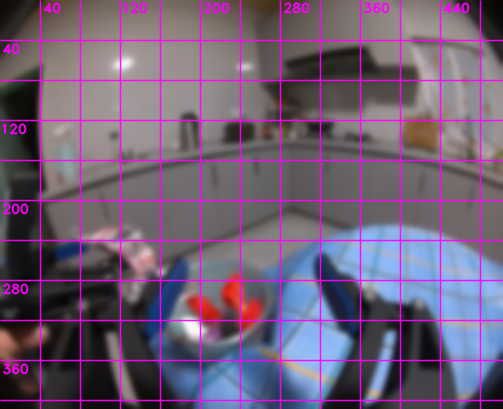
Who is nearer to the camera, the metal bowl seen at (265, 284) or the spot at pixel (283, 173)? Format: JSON {"answer": "metal bowl seen at (265, 284)"}
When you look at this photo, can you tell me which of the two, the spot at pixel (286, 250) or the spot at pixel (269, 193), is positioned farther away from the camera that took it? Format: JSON {"answer": "spot at pixel (269, 193)"}
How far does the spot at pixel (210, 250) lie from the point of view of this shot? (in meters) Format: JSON {"answer_m": 1.51}
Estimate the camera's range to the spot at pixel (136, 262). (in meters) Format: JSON {"answer_m": 0.16}
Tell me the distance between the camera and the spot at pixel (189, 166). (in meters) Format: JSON {"answer_m": 1.23}
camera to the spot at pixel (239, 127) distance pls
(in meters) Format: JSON {"answer_m": 1.65}
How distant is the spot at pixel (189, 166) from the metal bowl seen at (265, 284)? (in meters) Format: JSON {"answer_m": 1.06}
